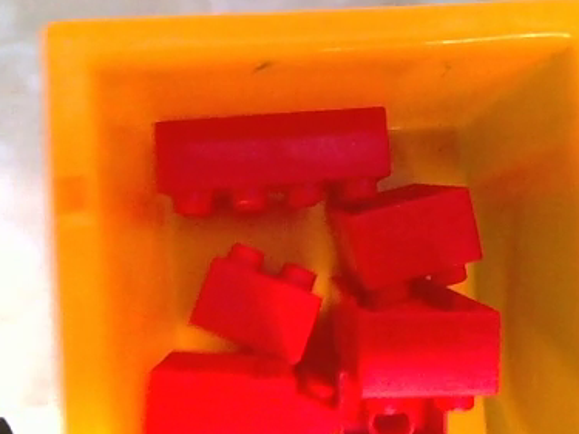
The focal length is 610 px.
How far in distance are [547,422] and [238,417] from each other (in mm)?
79

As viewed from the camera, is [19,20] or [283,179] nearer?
[283,179]

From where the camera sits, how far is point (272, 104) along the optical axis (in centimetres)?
15.3

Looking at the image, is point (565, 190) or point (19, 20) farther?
point (19, 20)

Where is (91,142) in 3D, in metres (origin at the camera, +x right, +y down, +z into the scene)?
(-0.039, -0.015, 0.123)

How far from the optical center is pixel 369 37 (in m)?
0.13

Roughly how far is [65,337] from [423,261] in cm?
8.4

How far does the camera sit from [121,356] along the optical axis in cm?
12.9

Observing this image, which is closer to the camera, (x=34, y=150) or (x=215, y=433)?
(x=215, y=433)

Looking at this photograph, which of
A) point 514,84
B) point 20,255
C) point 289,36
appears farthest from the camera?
point 20,255

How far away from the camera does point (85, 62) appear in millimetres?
123

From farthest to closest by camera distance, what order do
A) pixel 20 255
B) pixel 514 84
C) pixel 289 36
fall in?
pixel 20 255
pixel 514 84
pixel 289 36

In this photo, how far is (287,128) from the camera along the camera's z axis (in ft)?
0.52

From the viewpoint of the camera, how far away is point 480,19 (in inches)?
4.99

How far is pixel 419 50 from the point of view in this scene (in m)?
0.13

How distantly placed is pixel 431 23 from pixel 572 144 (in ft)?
0.13

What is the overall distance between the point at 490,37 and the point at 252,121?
0.06 m

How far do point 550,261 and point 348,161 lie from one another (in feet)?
0.18

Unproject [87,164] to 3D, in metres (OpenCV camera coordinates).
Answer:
(-0.040, -0.010, 0.122)

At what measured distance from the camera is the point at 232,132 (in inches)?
6.24

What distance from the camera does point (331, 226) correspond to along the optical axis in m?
0.19

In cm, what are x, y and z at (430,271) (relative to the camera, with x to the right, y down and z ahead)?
(3.5, 1.3, 15.0)

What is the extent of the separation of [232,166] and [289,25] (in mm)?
44
